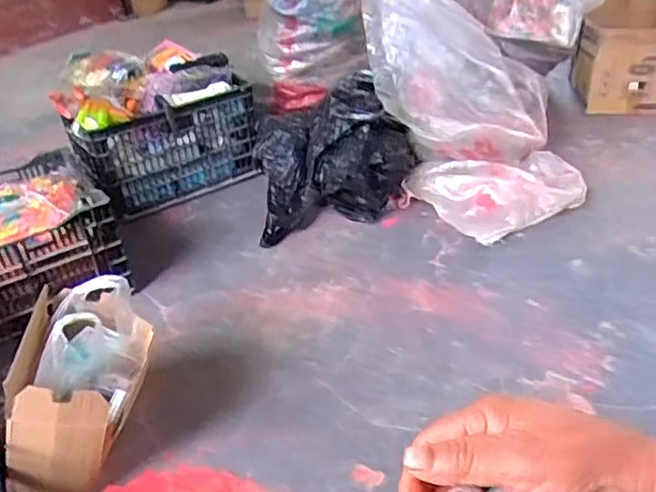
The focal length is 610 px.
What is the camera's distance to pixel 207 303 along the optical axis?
4.432 ft

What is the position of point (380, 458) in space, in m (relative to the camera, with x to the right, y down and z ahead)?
(0.083, 0.335, 0.954)

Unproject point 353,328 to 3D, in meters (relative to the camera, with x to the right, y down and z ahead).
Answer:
(0.052, 0.168, 1.238)

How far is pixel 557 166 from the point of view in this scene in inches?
65.83

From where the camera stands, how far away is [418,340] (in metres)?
1.187

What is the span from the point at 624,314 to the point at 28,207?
1303 millimetres

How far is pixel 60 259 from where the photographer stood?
1.272m

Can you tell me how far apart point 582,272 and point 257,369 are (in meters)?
0.733

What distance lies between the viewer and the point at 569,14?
6.828 ft

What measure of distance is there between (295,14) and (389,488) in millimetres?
1489

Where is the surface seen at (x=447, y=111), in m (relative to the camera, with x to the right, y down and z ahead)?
(0.322, -0.363, 1.631)

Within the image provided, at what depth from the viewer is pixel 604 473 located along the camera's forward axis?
10.91 inches

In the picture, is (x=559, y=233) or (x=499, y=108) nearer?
(x=559, y=233)

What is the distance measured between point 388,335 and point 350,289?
186mm

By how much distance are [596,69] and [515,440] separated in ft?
6.506

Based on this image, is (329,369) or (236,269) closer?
(329,369)

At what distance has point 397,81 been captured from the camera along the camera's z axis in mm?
1620

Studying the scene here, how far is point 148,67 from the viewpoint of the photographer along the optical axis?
1772 mm

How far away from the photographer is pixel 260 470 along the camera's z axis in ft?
3.100

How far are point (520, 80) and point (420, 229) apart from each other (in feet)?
2.338

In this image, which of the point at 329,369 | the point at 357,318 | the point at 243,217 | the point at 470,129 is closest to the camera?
the point at 329,369

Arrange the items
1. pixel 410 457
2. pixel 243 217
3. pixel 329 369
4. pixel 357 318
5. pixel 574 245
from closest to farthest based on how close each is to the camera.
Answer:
1. pixel 410 457
2. pixel 329 369
3. pixel 357 318
4. pixel 574 245
5. pixel 243 217
